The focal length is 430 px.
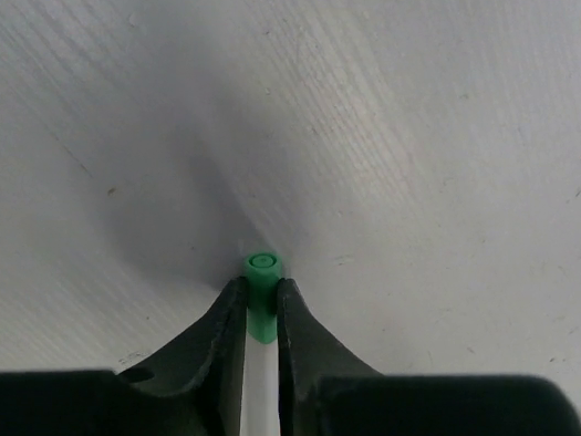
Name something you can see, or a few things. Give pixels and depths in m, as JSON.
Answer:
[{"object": "thin pen", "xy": [258, 388], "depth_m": 0.174}]

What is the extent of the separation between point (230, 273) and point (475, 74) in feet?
0.331

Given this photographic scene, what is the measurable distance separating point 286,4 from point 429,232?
0.090 meters

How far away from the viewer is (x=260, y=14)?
0.114m

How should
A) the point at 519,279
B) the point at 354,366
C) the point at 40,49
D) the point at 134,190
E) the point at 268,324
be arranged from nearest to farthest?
the point at 354,366
the point at 40,49
the point at 134,190
the point at 268,324
the point at 519,279

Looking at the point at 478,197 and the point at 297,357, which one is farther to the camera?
the point at 478,197

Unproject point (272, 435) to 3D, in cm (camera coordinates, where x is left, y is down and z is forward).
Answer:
(0.8, 9.6, 19.0)

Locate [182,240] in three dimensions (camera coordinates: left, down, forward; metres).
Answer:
(0.035, 0.007, 0.140)

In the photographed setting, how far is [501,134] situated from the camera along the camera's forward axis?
14.1 centimetres

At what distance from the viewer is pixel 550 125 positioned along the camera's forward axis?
0.142m

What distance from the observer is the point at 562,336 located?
0.192 metres

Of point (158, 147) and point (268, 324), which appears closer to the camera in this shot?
point (158, 147)

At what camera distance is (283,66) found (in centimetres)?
12.1

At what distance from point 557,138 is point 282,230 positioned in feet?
0.322

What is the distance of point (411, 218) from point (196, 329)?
85mm

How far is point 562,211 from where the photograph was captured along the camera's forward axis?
16.0cm

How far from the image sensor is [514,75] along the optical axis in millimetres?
133

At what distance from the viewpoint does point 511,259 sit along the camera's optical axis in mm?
166
